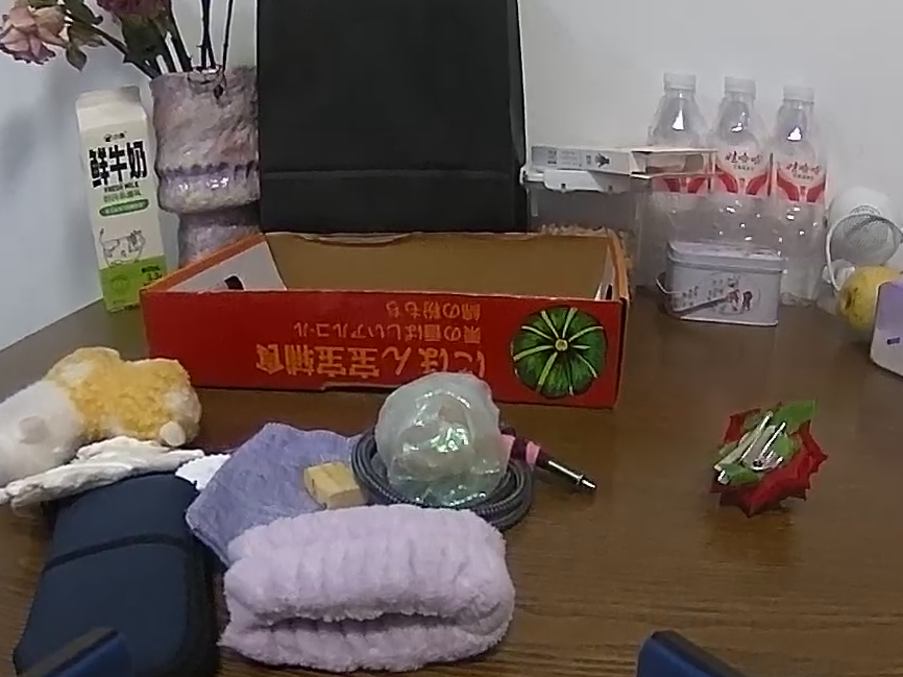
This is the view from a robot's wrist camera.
the lilac towel at (360, 588) breadth: 2.3 in.
real length of the lilac towel at (360, 588): 3.8 in.
the lilac towel at (360, 588) depth from viewpoint: 9.8 in.
the small yellow block at (331, 485) depth value: 14.5 in.
range to the red cardboard box at (278, 311): 19.3 in.
